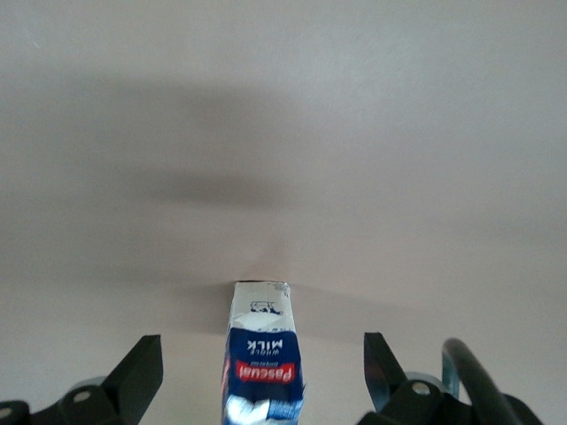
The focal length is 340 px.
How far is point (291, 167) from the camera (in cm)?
41.4
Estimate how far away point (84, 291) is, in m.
0.47
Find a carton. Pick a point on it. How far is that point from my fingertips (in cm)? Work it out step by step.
Where the fingertips would meet: pixel (263, 338), depth ≈ 16.4 cm
Carton: pixel (262, 378), depth ≈ 30.8 cm
Forward = object depth − fingertip depth = 30.8 − 16.4 = 14.4 cm
Right of the fingertips ≈ -1.0 cm
Down from the fingertips ≈ 8.9 cm
Total distance = √(forward² + right² + down²) = √(14.4² + (-1.0)² + 8.9²) = 17.0 cm
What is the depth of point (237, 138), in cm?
40.0
